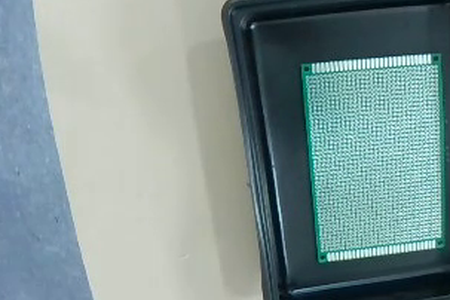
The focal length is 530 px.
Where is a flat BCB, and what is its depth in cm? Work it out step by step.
Location: (376, 156)
Opposite edges: (370, 59), (387, 254)
Size in pixels = sqrt((387 - 370)**2 + (254 - 59)**2) = 196 px
Physical size ~ 11.8 cm
Distance from the camera = focal length * physical size / size in pixels = 530 * 11.8 / 196 = 31.9 cm
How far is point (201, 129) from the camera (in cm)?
29.7
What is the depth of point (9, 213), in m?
1.20
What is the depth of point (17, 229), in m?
1.21
